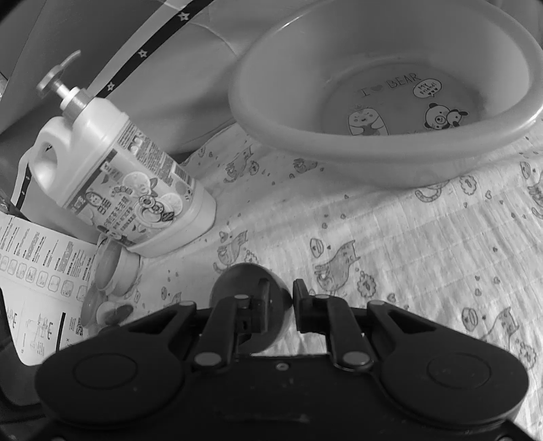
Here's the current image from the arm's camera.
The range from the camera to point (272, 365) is 5.5 centimetres.
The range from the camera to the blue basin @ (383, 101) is 23.2 centimetres.
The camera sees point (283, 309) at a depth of 13.7 centimetres.
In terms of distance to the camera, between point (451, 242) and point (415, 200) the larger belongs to point (415, 200).
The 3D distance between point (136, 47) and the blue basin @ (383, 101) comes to 33.5 centimetres.
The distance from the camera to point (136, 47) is 24.6 centimetres.
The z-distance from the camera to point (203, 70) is 28.5 centimetres.
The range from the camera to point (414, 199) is 17.5 centimetres.
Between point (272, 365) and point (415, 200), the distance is 16.8 centimetres.
